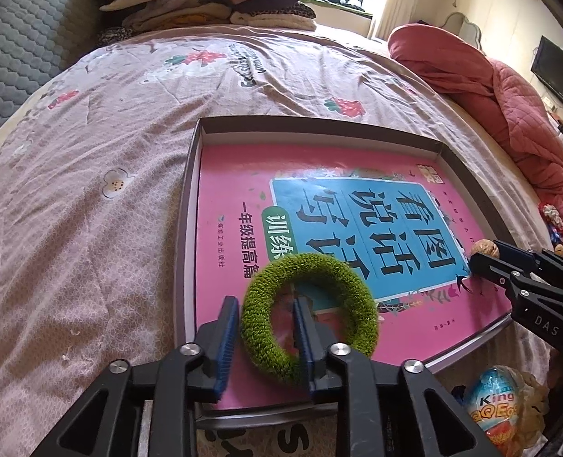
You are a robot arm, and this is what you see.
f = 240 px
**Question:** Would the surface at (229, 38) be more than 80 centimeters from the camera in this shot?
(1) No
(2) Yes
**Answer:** (1)

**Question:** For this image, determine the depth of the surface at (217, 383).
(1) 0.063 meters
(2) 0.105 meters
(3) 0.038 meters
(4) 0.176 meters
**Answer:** (1)

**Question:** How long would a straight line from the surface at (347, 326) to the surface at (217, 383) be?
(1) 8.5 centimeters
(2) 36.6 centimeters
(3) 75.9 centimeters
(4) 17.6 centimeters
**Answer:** (1)

